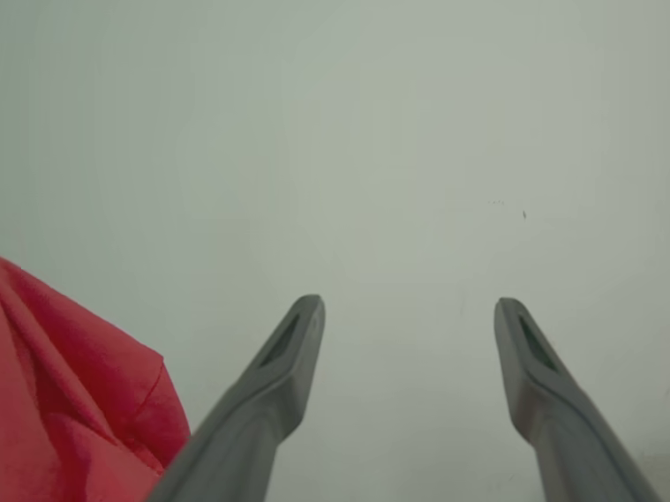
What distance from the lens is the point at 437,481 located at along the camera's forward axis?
60.0cm

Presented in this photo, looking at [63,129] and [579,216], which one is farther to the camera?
[63,129]

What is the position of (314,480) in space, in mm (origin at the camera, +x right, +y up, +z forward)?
(-35, -359, 661)

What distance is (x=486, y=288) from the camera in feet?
1.769

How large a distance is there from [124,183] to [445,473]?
0.631 metres

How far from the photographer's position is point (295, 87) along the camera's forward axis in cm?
58.5

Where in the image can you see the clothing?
[29,399]

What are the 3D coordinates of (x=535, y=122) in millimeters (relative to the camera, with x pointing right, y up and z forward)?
(238, 157, 495)

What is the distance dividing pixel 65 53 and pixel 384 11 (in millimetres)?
459

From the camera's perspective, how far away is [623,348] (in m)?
0.493

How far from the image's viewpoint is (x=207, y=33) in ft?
2.006

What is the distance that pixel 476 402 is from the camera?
1.853ft

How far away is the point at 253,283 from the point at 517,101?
0.429m

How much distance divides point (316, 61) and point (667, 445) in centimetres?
68.9

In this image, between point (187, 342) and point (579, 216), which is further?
point (187, 342)

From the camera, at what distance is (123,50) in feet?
2.145

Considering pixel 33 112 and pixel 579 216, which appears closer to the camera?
pixel 579 216

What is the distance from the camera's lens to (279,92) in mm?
593
